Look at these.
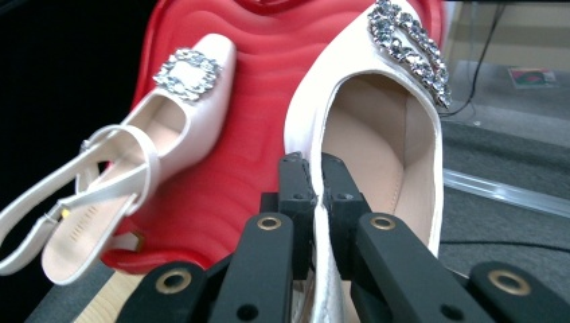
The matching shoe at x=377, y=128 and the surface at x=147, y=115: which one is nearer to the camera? The matching shoe at x=377, y=128
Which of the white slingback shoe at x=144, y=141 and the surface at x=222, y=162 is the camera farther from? The surface at x=222, y=162
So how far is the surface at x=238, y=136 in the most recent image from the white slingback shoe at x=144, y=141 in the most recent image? 8 centimeters
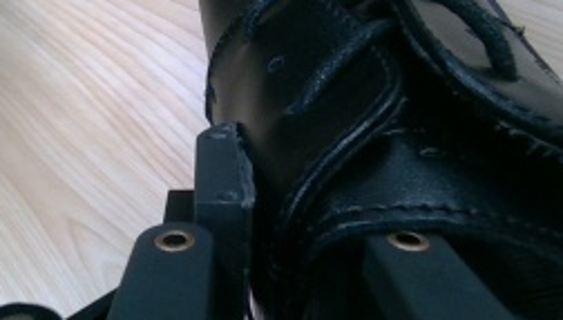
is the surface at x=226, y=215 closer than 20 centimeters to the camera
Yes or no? Yes
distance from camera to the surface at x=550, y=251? 8 centimeters
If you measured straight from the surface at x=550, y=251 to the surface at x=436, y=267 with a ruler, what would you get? 2 centimeters
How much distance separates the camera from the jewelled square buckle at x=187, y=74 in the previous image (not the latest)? 23 centimeters
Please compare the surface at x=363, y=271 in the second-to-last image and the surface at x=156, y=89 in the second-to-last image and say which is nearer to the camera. The surface at x=363, y=271 in the second-to-last image
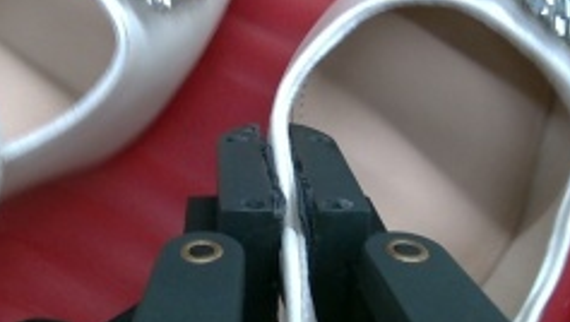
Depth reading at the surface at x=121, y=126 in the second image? 24 centimeters
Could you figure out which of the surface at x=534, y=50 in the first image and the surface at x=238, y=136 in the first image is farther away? The surface at x=534, y=50 in the first image
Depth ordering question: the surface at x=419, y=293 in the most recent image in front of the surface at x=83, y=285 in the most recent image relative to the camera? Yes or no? Yes
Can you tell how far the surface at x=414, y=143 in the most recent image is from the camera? 16 centimeters
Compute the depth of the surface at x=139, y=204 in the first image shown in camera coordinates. 22 centimeters
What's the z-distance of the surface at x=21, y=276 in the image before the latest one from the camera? 22 centimeters
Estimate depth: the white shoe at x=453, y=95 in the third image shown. 15 centimeters
